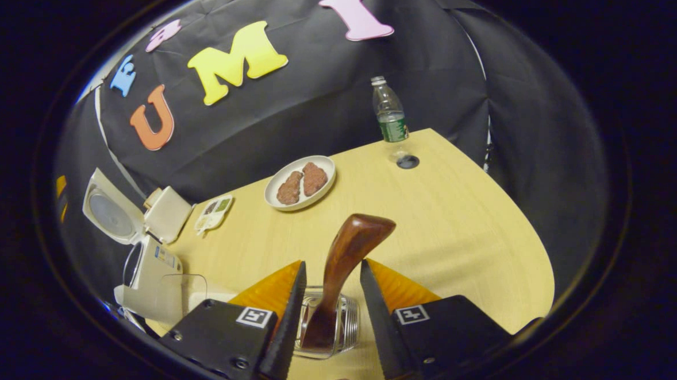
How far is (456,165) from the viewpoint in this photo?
1.113 ft

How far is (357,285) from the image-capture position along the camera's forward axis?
22.5 cm

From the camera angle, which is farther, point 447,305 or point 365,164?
point 365,164

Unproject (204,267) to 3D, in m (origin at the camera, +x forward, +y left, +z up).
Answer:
(0.340, 0.339, -0.225)

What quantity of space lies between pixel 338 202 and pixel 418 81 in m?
0.556

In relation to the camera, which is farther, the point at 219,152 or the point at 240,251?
the point at 219,152

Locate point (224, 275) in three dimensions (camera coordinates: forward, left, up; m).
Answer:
(0.304, 0.242, -0.212)

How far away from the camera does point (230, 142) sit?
0.597m

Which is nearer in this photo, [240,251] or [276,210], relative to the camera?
[240,251]

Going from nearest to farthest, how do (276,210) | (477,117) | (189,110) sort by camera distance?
(276,210)
(189,110)
(477,117)

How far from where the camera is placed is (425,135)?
47.1 centimetres

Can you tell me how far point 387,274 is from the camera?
11.3cm

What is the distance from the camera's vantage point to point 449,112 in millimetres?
564

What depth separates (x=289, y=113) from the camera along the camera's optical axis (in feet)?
1.846

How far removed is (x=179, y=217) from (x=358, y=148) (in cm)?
75.8

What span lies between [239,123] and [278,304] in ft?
2.228

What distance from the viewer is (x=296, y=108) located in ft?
1.823

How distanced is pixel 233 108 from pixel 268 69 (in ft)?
0.660

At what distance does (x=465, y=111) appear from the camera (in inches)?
21.74

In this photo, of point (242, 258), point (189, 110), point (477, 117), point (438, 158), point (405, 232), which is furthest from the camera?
point (477, 117)

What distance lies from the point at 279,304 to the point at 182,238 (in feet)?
2.306

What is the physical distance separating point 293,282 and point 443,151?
43.7 centimetres

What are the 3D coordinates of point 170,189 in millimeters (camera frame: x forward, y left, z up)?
(535, 698, 6)
